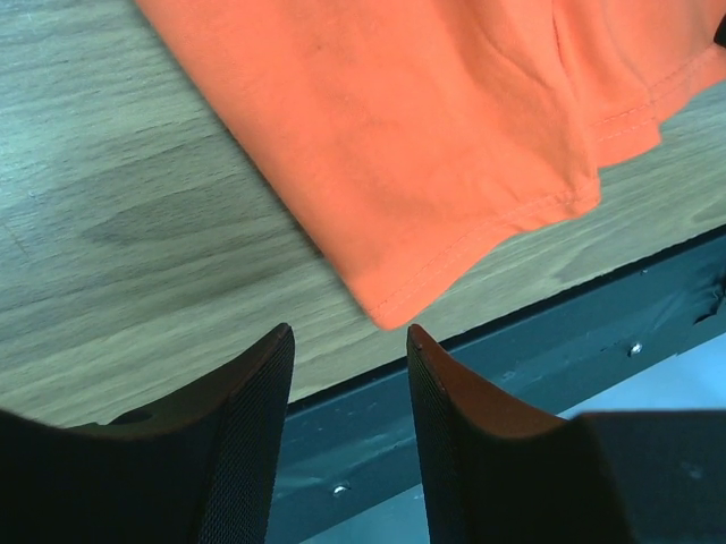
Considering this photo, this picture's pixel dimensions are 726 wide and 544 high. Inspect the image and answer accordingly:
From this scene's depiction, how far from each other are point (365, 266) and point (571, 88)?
0.099 metres

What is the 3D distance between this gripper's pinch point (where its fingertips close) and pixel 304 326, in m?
0.044

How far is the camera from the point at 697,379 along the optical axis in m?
0.435

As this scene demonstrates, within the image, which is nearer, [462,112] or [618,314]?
[462,112]

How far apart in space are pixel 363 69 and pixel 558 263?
0.156 metres

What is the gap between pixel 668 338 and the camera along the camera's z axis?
35.3 cm

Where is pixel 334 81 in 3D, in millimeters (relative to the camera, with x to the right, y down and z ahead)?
(-10, -60, 136)

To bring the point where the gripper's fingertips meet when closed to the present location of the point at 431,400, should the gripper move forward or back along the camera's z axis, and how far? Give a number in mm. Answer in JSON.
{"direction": "back", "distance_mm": 59}

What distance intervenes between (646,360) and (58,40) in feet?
1.359

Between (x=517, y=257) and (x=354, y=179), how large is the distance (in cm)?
10.9

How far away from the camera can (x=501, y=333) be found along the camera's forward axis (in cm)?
25.4

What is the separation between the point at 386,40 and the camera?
0.136 meters

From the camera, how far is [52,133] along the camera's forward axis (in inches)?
4.49

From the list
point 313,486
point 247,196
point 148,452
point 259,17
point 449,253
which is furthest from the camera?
point 313,486

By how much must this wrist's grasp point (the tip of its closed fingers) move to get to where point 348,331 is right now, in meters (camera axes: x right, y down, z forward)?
(-0.001, 0.006, 0.052)

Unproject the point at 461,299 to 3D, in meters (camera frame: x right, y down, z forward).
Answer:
(0.047, 0.011, 0.221)

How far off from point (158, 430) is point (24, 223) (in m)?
0.097

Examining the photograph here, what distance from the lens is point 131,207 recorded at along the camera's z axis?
0.132m

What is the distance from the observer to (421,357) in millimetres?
110

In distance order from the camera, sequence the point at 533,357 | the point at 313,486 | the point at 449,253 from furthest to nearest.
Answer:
the point at 533,357
the point at 313,486
the point at 449,253

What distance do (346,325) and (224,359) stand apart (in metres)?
0.054

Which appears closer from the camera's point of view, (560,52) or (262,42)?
(262,42)

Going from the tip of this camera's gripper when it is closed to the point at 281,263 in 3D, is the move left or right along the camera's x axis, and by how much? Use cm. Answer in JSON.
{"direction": "left", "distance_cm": 2.5}

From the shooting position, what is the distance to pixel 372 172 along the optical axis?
0.511ft

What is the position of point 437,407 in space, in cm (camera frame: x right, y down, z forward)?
(1.3, 2.4, 8.3)

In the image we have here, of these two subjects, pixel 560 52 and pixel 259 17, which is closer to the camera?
pixel 259 17

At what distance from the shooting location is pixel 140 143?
0.406 feet
